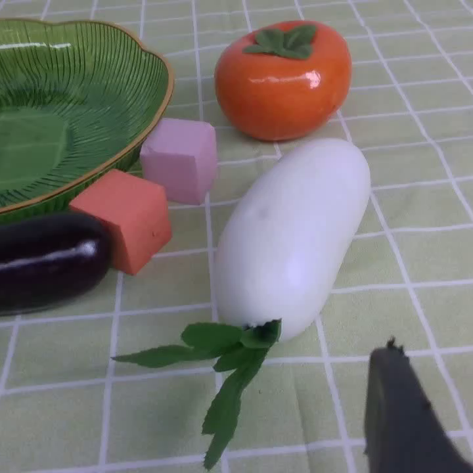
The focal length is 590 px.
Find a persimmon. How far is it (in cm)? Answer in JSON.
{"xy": [281, 77], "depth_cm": 34.9}
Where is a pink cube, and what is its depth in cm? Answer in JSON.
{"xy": [179, 146], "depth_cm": 33.1}
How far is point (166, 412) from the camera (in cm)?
24.8
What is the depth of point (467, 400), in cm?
24.3
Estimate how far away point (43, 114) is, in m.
0.431
